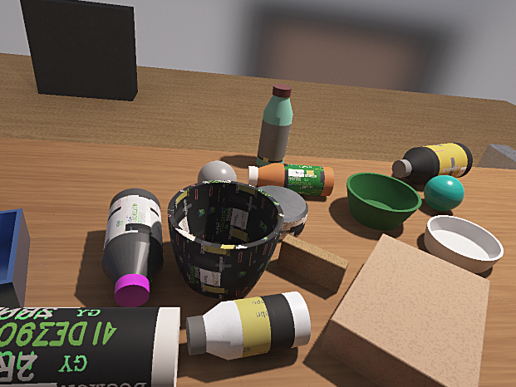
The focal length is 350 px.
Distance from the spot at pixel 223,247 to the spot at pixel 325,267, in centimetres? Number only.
13
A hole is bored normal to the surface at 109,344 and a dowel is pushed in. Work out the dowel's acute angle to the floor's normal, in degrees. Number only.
22
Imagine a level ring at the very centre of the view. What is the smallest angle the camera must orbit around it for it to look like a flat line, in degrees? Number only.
32
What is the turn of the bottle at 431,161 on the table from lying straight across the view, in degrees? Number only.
26
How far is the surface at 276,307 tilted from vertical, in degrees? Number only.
84
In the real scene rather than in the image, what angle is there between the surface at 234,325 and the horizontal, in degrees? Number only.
30
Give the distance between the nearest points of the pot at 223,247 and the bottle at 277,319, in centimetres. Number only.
2
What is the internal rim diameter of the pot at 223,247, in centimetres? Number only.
11
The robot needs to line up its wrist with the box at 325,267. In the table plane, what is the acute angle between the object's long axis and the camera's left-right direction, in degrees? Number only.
29
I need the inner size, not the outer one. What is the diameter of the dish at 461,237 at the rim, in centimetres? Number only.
9
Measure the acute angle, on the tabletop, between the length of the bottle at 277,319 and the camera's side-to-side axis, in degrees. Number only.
17
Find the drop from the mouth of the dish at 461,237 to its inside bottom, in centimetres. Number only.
2
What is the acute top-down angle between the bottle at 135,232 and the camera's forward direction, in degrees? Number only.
20
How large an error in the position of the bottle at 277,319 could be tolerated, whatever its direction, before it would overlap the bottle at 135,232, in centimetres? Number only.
4
